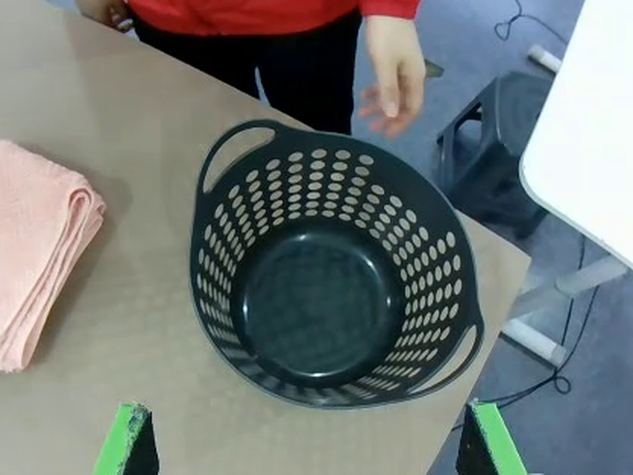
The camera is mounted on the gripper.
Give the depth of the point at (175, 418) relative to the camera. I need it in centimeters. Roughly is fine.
Approximately 60 centimetres
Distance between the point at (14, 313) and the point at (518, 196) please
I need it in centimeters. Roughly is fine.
Approximately 133 centimetres
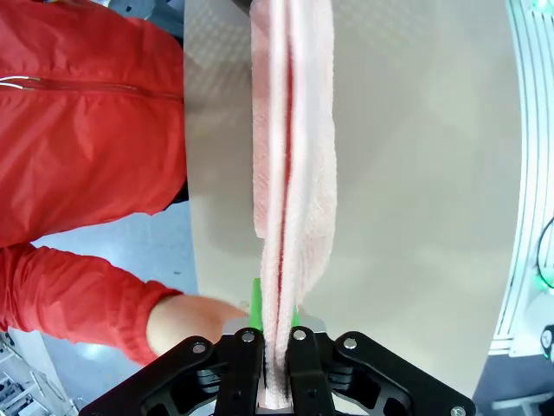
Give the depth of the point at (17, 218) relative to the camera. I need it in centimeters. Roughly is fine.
Approximately 29 centimetres
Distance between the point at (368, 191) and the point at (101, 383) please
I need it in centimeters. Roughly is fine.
Approximately 298 centimetres
